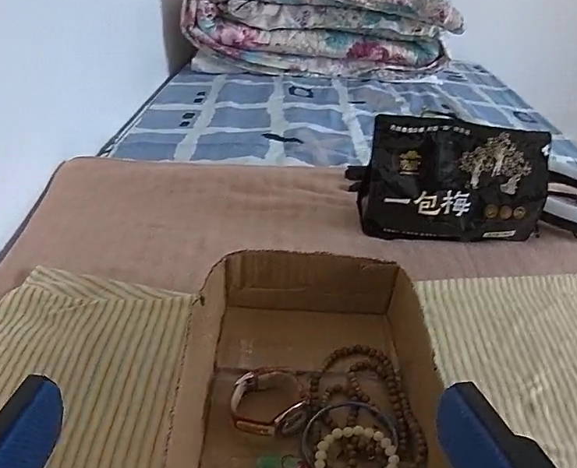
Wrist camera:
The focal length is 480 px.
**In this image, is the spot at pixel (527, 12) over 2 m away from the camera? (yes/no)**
No

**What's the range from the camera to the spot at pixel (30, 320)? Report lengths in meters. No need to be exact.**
0.41

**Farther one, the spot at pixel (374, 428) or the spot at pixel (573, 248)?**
spot at pixel (573, 248)

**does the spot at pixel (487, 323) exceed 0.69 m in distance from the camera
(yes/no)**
No

